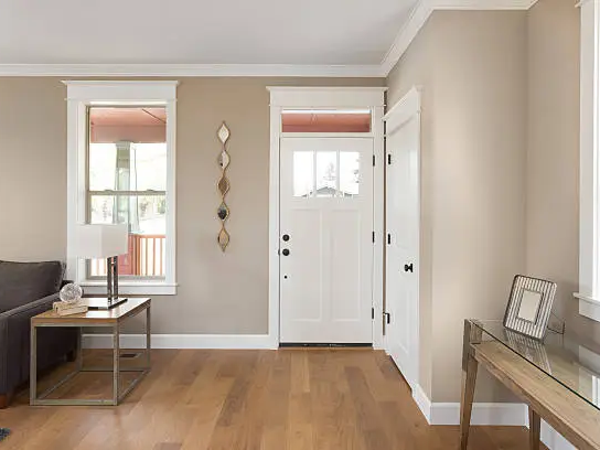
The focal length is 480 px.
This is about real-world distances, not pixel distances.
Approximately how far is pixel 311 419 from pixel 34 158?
3412 millimetres

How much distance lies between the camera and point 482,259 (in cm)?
295

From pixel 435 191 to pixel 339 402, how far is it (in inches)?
60.9

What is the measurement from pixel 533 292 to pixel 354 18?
7.01ft

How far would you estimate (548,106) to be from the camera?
2.70 metres

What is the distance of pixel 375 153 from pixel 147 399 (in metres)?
2.81

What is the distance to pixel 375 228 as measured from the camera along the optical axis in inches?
176

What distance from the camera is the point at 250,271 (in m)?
4.46

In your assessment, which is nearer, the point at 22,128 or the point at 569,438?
the point at 569,438

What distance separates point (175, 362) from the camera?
4.06 metres

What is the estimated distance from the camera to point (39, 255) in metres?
4.39

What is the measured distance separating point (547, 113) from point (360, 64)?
2024mm

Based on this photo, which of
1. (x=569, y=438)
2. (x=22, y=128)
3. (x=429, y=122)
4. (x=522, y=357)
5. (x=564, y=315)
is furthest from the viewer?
(x=22, y=128)

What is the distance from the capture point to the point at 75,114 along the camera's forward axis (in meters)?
4.39

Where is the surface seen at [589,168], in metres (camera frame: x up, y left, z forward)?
(0.27, -1.38, 2.31)

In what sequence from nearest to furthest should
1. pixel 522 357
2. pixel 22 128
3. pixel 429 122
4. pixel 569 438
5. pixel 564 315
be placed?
1. pixel 569 438
2. pixel 522 357
3. pixel 564 315
4. pixel 429 122
5. pixel 22 128

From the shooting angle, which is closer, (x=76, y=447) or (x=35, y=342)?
(x=76, y=447)

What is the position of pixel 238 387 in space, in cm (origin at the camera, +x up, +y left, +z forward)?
(-119, 45, 351)

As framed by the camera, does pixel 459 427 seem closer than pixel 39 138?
Yes

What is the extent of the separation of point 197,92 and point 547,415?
12.4ft

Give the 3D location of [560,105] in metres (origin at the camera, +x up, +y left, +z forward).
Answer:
(0.64, -1.39, 2.58)

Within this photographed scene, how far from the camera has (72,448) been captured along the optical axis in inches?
102

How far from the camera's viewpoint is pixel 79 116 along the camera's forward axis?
4.43 meters
